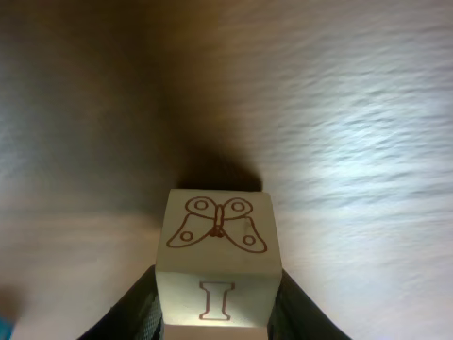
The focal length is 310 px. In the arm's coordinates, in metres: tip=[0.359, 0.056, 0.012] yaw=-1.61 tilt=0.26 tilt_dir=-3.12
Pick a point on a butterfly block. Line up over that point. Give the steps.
Butterfly block: pixel (219, 270)
Going straight down, the gripper lands at: (214, 281)
Error right in the picture ≈ 0.001 m
Error up in the picture ≈ 0.021 m
Picture right, in the arm's axes = (cos(yaw), sin(yaw)) = (cos(-1.61), sin(-1.61)) = (-0.039, -0.999)
Picture up, in the arm's axes = (-sin(yaw), cos(yaw)) = (0.999, -0.039)
Move = error right * picture right + error up * picture up = 0.001 * (-0.039, -0.999) + 0.021 * (0.999, -0.039) = (0.021, -0.002) m
New position = tip + move = (0.359, 0.056) + (0.021, -0.002) = (0.380, 0.054) m
Distance to move = sqrt(0.021^2 + (-0.002)^2) = 0.021 m
Lined up already (within 0.02 m)? 0.021 >= 0.02, so no
